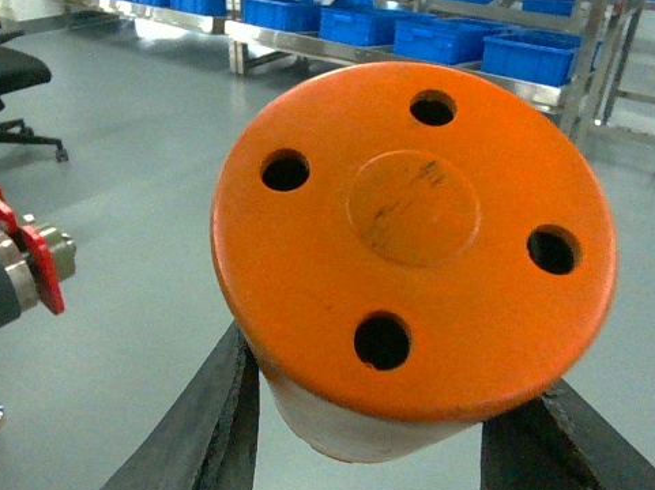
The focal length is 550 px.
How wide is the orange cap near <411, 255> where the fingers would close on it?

Roughly 5 cm.

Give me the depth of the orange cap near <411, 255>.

About 6 cm from the camera.

